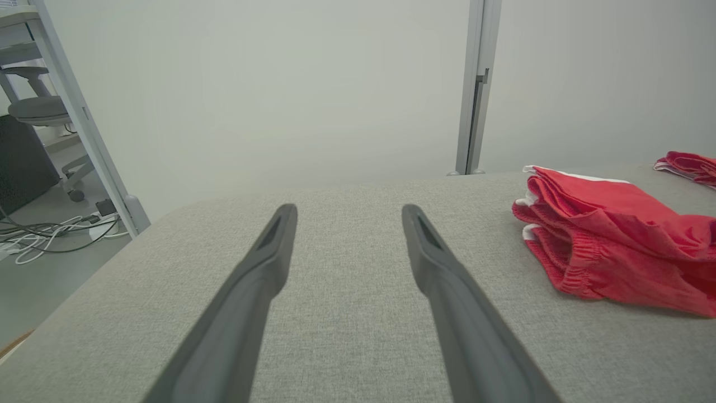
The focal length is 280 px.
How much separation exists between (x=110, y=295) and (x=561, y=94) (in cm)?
94.2

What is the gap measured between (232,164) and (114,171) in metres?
0.390

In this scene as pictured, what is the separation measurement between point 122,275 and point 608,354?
48.1 centimetres

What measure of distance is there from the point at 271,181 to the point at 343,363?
2.205 feet

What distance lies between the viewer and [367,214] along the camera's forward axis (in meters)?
0.373

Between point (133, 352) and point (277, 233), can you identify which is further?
point (133, 352)

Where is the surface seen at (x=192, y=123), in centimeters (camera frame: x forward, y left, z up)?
(73.3, 43.9, 18.6)

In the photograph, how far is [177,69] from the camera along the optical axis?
66.7cm

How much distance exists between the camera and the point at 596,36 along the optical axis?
0.604m

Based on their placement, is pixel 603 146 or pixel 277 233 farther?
pixel 603 146

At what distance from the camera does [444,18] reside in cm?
60.0

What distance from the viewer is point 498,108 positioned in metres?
0.692

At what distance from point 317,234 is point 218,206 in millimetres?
228

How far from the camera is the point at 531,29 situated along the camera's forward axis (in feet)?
1.983

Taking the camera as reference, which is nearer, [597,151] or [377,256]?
[377,256]

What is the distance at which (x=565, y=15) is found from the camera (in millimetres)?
589

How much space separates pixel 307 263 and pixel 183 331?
0.124 m

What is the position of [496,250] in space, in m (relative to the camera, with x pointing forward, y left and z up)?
(0.280, -0.145, -0.059)

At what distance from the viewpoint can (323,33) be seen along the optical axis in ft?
2.040

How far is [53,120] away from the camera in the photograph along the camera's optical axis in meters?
1.390

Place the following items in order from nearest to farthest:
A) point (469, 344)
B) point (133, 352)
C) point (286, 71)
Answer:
1. point (469, 344)
2. point (133, 352)
3. point (286, 71)

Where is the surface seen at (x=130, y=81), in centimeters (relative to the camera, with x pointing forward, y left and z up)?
(68.4, 57.6, 28.4)

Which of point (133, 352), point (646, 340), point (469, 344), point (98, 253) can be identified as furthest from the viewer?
point (98, 253)
